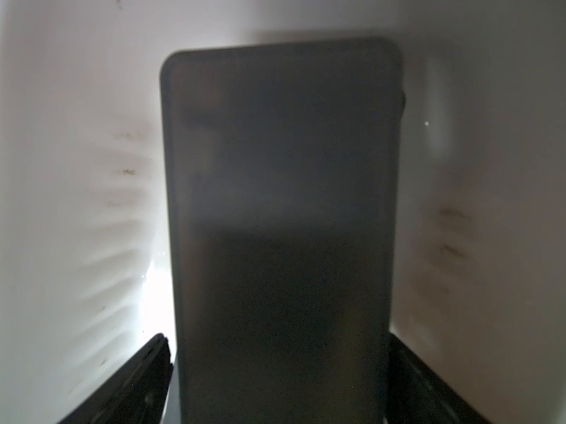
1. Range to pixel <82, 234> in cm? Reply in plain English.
Close to 9.2 centimetres.
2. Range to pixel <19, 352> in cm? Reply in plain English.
Close to 7.6 centimetres.
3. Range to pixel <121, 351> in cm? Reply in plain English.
Close to 12.6 centimetres.
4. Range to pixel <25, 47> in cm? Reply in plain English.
Close to 6.1 centimetres.
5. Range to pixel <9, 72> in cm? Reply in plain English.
Close to 5.9 centimetres.
